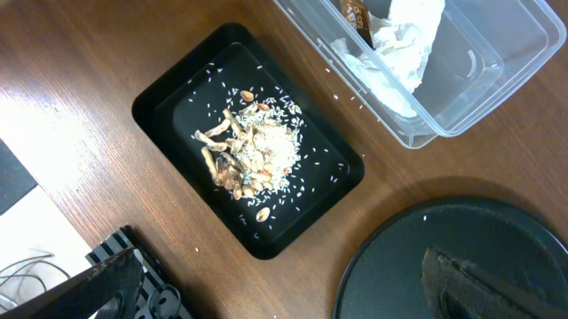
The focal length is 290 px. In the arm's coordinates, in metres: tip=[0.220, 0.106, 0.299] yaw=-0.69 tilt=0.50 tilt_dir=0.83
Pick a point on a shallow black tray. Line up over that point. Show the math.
Shallow black tray: at (178, 106)
Spot straight below the gripper: (277, 194)
Gap right in the image ≈ -0.142 m
Gap up in the image ≈ 0.122 m
Image right, in the arm's axes = (cos(yaw), sin(yaw)) = (cos(-0.69), sin(-0.69)) = (0.771, -0.637)
Image up, in the arm's axes = (-sin(yaw), cos(yaw)) = (0.637, 0.771)
Move = gap right × image right + gap up × image up = -0.142 × (0.771, -0.637) + 0.122 × (0.637, 0.771) = (-0.032, 0.185) m
New position = tip + move = (0.220, 0.106) + (-0.032, 0.185) = (0.188, 0.291) m
Distance to move = √((-0.032)² + 0.185²) = 0.188 m
Lined up before moving (within 0.02 m)? 0.188 ≥ 0.02, so no
